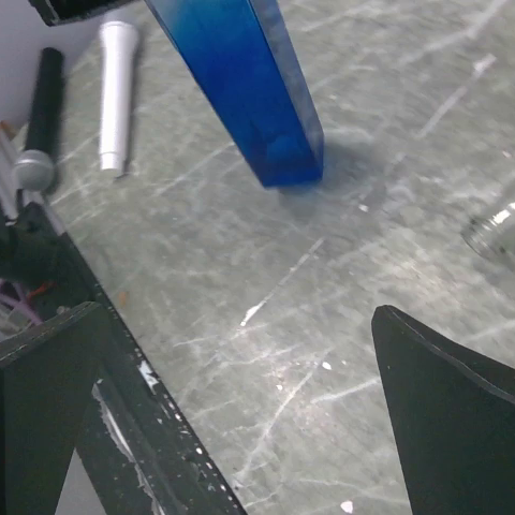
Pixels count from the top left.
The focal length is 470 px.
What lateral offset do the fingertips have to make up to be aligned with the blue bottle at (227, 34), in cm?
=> Best guess: 1.1 cm to the left.
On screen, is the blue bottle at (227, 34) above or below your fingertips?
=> The blue bottle at (227, 34) appears above the fingertips in the image.
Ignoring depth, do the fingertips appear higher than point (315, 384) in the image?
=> Yes.
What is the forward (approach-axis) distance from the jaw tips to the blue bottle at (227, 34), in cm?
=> Around 20.2 cm to go.
